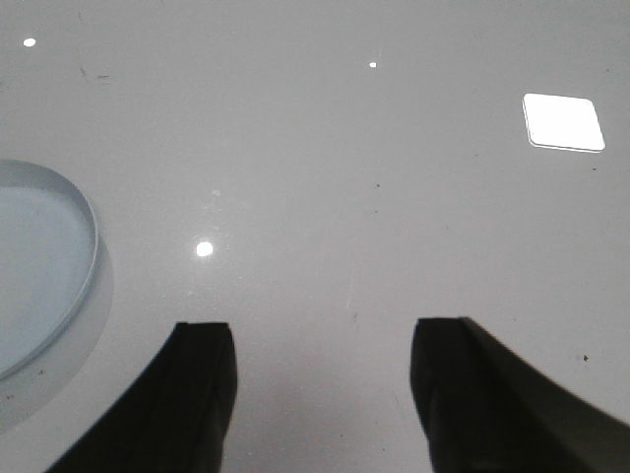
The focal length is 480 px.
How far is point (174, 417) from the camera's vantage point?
81 mm

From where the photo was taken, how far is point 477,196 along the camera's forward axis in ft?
1.29

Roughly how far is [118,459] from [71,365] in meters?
0.27

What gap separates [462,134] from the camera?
43.2 cm

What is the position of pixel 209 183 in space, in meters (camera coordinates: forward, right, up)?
(0.391, -0.083, 0.033)

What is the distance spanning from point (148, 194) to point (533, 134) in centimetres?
33.4

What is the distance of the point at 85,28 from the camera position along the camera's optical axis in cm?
50.1

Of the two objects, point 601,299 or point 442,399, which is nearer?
point 442,399

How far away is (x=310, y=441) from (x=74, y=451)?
234 millimetres

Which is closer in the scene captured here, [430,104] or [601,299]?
[601,299]

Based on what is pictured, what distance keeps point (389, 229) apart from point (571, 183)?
16.2 cm

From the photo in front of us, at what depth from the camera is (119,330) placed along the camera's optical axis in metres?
0.32

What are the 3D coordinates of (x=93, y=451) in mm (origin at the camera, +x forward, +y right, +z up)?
(74, -33, -34)

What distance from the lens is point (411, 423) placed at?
293mm

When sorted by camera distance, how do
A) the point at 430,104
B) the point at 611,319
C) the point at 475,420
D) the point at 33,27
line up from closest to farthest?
the point at 475,420, the point at 611,319, the point at 430,104, the point at 33,27

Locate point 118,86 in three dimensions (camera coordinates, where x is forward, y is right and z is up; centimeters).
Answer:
(45.3, -17.9, 12.9)

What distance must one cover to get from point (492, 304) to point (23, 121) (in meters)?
0.41

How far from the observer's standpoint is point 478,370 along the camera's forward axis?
0.10 metres

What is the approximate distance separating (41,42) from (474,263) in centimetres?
45.9

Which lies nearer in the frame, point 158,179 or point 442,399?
point 442,399

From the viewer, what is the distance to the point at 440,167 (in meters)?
0.41

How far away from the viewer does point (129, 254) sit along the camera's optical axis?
0.35m

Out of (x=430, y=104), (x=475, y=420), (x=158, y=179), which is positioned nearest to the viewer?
(x=475, y=420)
